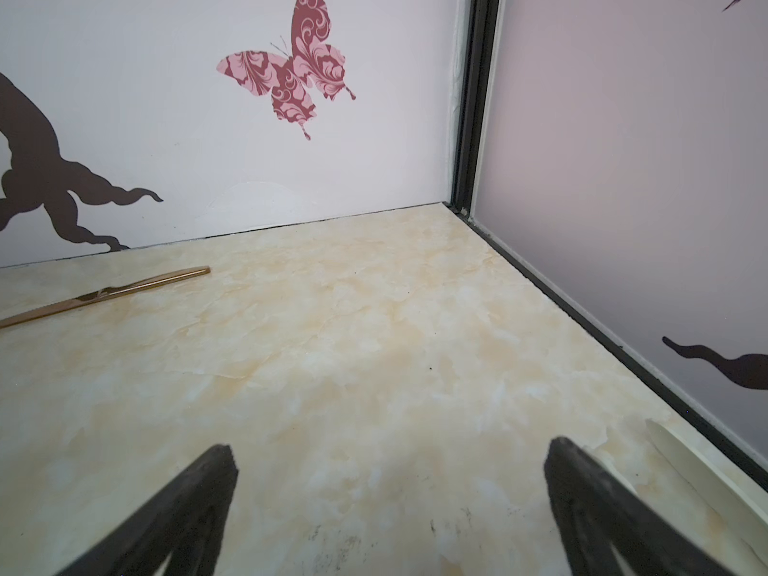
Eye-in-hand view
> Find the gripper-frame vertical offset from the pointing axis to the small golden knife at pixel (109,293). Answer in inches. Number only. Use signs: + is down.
3.8
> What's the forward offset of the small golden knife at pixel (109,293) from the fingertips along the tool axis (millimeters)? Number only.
258
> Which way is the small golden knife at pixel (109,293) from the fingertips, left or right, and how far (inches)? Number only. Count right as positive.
-12.3
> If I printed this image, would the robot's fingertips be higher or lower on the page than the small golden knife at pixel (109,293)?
lower
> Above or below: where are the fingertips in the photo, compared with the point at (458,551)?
above
